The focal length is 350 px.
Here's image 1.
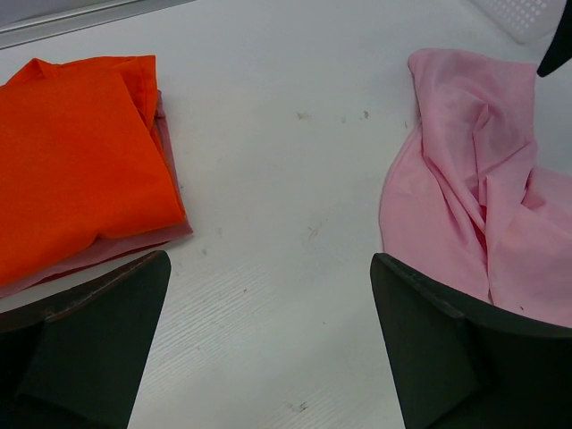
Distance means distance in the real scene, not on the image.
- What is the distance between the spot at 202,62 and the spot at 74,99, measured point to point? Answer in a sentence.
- In the real scene, the spot at 202,62 and the spot at 74,99 are separated by 0.214 m, point to point.
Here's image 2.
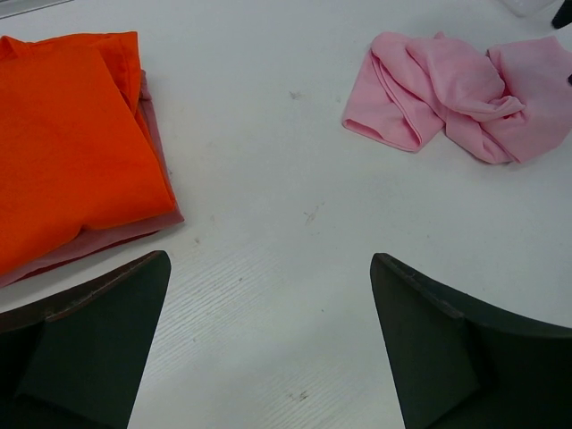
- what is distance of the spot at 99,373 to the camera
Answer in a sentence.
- The distance between the camera and the spot at 99,373 comes out to 0.095 m.
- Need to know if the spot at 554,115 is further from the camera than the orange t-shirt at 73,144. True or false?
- True
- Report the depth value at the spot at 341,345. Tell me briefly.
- The depth of the spot at 341,345 is 0.363 m.
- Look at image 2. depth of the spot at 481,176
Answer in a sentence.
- The camera is separated from the spot at 481,176 by 0.463 m.
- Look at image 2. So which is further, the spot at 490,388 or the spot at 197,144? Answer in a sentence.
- Given the spot at 490,388 and the spot at 197,144, the farther one from the lens is the spot at 197,144.
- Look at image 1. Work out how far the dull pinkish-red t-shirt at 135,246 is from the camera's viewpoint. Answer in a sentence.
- The estimated depth of the dull pinkish-red t-shirt at 135,246 from the camera is 0.354 m.
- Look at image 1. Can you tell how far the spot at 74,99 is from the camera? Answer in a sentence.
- From the lens, the spot at 74,99 is about 0.327 m away.
